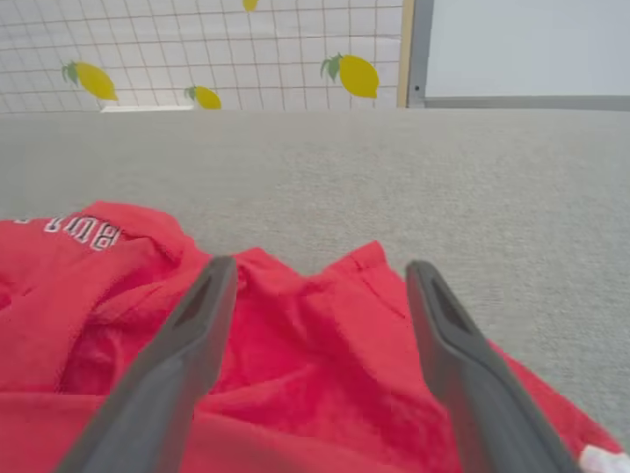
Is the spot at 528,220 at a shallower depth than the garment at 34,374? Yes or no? No.
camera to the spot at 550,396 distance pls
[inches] 7.3 in.
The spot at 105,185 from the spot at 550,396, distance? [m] 0.317 m.
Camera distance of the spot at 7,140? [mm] 410 mm.
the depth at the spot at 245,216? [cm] 29.4 cm.
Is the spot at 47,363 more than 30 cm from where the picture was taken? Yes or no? No.
